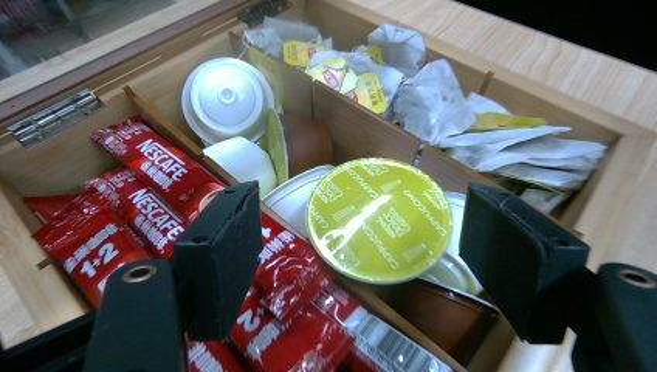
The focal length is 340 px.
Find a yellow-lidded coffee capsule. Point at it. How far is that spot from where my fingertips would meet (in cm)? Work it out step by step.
Where the fingertips would meet: pixel (357, 208), depth ≈ 11.4 cm
Yellow-lidded coffee capsule: pixel (375, 217), depth ≈ 12.0 cm
Ahead = object depth - fingertip depth = 12.0 - 11.4 = 0.6 cm
Right of the fingertips ≈ 0.7 cm
Down from the fingertips ≈ 0.4 cm
Total distance = sqrt(ahead^2 + right^2 + down^2) = sqrt(0.6^2 + 0.7^2 + 0.4^2) = 1.0 cm
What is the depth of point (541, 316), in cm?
6.4
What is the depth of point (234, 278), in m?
0.070
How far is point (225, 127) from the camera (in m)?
0.180
